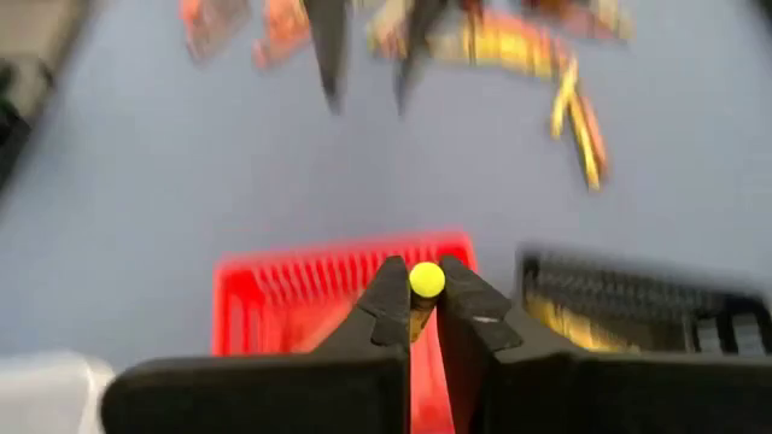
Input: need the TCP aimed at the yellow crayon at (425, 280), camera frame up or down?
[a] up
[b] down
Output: [a] up
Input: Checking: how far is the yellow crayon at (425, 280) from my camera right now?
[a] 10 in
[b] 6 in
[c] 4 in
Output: [c] 4 in
